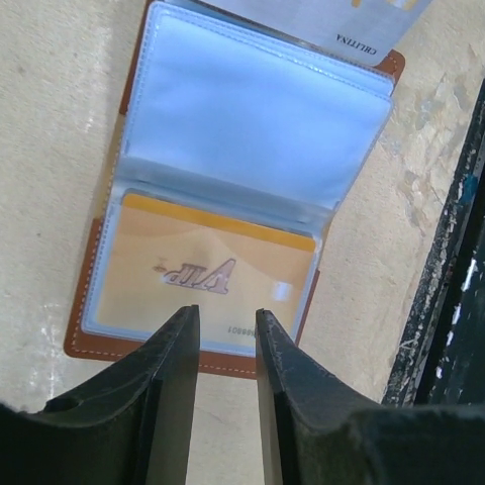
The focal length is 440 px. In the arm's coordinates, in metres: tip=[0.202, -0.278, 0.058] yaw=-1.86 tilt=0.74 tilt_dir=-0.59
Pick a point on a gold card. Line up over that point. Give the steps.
Gold card: at (193, 257)
Going straight down, the gripper lands at: (206, 291)
Gap right in the image ≈ -0.006 m
Gap up in the image ≈ 0.015 m
Image right, in the arm's axes = (cos(yaw), sin(yaw)) = (cos(-1.86), sin(-1.86)) = (-0.285, -0.958)
Image up, in the arm's axes = (-sin(yaw), cos(yaw)) = (0.958, -0.285)
Move = gap right × image right + gap up × image up = -0.006 × (-0.285, -0.958) + 0.015 × (0.958, -0.285) = (0.016, 0.001) m
Target = tip + move = (0.202, -0.278) + (0.016, 0.001) = (0.218, -0.277) m
Distance to move = √(0.016² + 0.001²) = 0.016 m
Lined up to begin with (within 0.02 m)? 0.016 < 0.02, so yes
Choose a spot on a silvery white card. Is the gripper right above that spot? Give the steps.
Silvery white card: at (357, 29)
Going straight down, the gripper lands at: (206, 291)
Gap right in the image ≈ 0.046 m
Gap up in the image ≈ 0.097 m
Image right, in the arm's axes = (cos(yaw), sin(yaw)) = (cos(-1.86), sin(-1.86)) = (-0.285, -0.958)
Image up, in the arm's axes = (-sin(yaw), cos(yaw)) = (0.958, -0.285)
Move = gap right × image right + gap up × image up = 0.046 × (-0.285, -0.958) + 0.097 × (0.958, -0.285) = (0.080, -0.072) m
Target = tip + move = (0.202, -0.278) + (0.080, -0.072) = (0.282, -0.350) m
Distance to move = √(0.080² + (-0.072)²) = 0.108 m
Lined up (within 0.02 m)? 0.108 ≥ 0.02, so no
